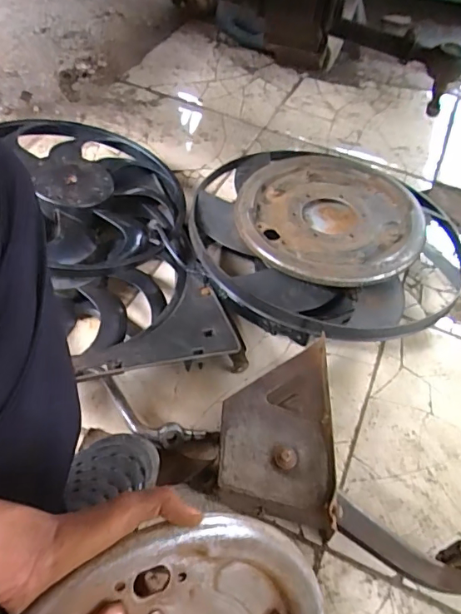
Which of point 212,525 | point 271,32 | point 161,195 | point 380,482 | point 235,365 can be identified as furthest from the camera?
point 161,195

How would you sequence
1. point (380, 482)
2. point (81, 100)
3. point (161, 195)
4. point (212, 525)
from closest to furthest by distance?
1. point (212, 525)
2. point (380, 482)
3. point (161, 195)
4. point (81, 100)

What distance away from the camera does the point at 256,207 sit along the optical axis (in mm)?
745

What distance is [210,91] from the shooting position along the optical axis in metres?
1.081

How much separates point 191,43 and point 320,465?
41.59 inches

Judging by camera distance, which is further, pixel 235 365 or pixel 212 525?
pixel 235 365

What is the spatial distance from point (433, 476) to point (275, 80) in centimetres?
90.8

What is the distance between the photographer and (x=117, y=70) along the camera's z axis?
1.113m

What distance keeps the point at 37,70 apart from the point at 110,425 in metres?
0.873

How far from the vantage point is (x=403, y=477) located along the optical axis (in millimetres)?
620

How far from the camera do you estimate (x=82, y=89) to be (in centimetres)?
107.7

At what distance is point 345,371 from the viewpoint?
70.9cm

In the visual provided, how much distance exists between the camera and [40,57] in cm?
111.0

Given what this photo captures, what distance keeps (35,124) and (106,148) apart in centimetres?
15.5

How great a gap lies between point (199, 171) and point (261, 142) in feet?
0.551

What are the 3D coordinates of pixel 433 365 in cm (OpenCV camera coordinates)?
(30.7, 8.8, 71.8)

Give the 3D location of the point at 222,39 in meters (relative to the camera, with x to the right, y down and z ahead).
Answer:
(-0.020, -0.663, 1.182)

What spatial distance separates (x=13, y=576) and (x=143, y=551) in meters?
0.087

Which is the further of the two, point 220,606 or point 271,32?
point 271,32

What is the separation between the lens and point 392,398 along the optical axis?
68.5 centimetres

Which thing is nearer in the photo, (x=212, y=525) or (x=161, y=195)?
(x=212, y=525)

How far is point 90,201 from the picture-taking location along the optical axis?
0.731m

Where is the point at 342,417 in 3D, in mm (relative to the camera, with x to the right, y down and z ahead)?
(156, 154, 665)
